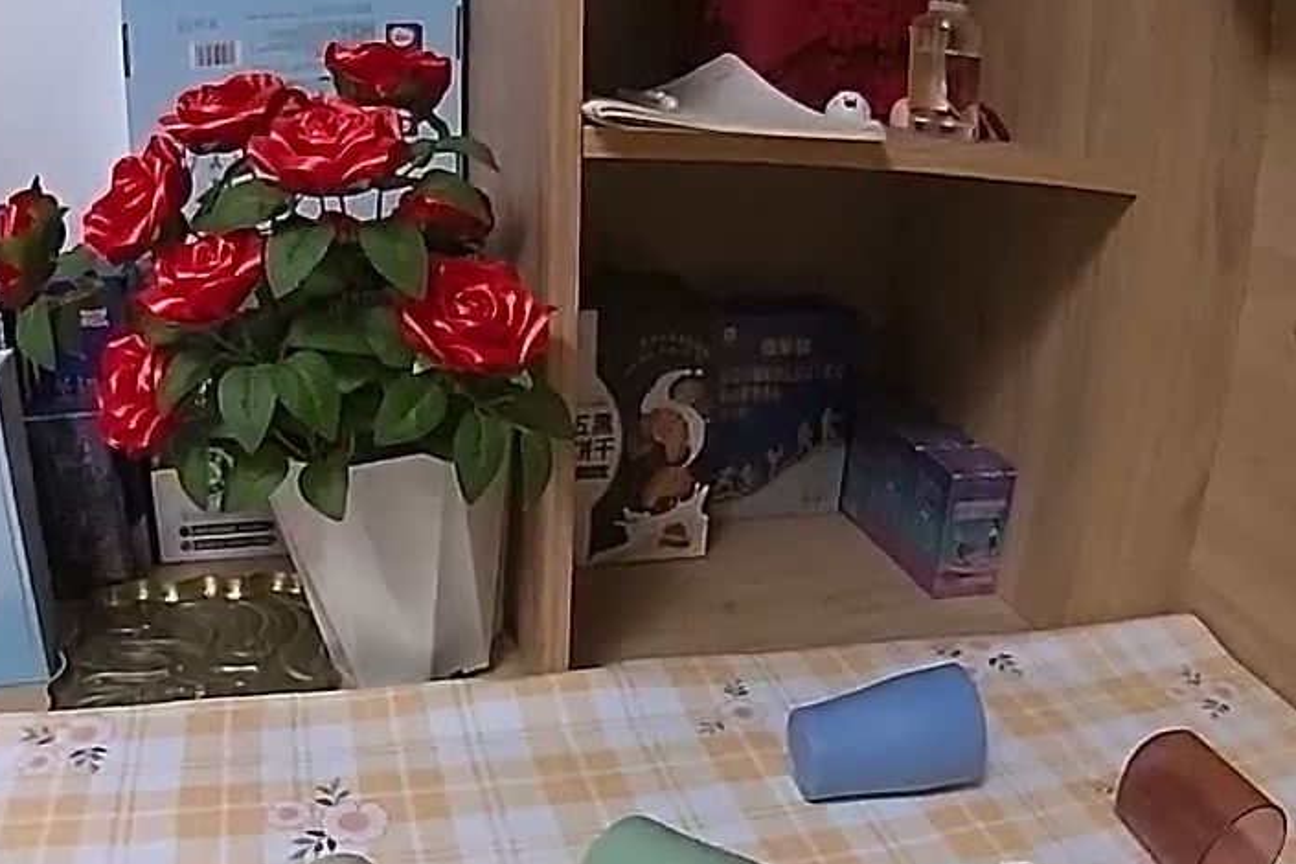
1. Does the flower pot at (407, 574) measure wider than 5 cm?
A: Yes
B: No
A
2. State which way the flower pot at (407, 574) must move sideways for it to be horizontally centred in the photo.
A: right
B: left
A
